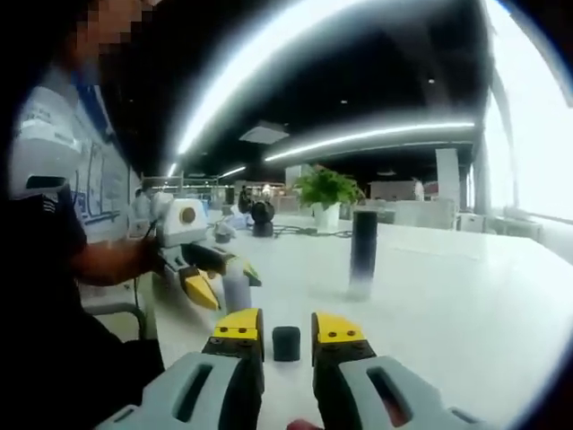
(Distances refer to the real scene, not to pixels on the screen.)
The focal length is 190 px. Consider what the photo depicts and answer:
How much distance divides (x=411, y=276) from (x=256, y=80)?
118.44 inches

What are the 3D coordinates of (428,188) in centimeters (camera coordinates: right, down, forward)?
(381.5, -76.2, 405.5)

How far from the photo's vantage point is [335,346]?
65mm

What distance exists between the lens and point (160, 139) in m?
3.691

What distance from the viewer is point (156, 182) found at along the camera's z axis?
460.0 centimetres

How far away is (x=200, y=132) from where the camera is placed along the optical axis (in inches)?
147.79

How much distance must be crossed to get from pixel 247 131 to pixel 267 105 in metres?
1.065

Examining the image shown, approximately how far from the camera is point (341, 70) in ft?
6.461

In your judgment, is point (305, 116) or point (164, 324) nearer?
point (164, 324)

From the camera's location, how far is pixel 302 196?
3.378 ft

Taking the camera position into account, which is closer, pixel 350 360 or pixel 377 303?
pixel 350 360

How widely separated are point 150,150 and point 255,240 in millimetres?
5482

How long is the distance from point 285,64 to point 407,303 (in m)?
2.758

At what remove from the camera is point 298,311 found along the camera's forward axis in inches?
8.53

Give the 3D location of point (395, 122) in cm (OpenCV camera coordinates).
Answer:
(218.6, -189.9, 304.6)

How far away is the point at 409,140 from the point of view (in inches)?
133.86

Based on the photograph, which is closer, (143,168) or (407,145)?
(407,145)

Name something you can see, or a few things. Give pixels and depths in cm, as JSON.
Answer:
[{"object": "small black cap", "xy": [286, 343], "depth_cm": 13.2}, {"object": "tall dark cylinder", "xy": [362, 247], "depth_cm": 23.0}]
